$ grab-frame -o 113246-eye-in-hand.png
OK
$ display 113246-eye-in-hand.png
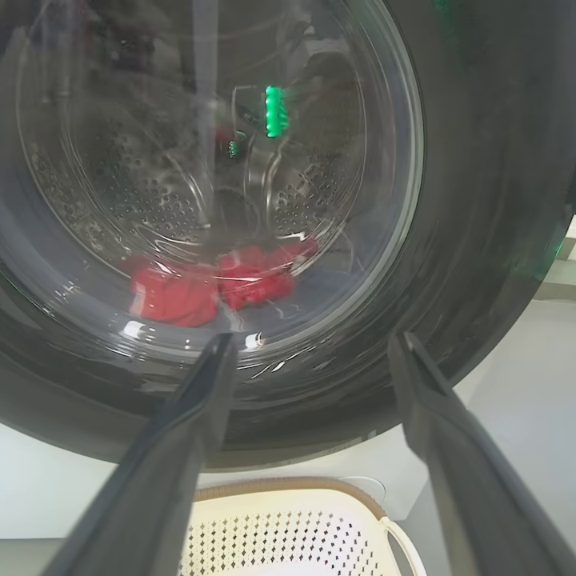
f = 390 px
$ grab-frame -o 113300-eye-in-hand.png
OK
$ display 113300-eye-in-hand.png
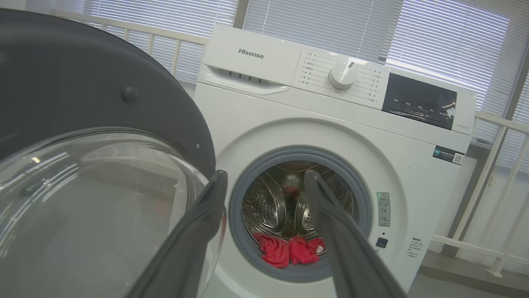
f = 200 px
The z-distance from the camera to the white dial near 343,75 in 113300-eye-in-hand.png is four hundred millimetres.
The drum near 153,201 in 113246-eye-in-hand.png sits three hundred thirty-seven millimetres from the camera.
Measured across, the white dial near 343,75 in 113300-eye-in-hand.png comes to sixty-two millimetres.
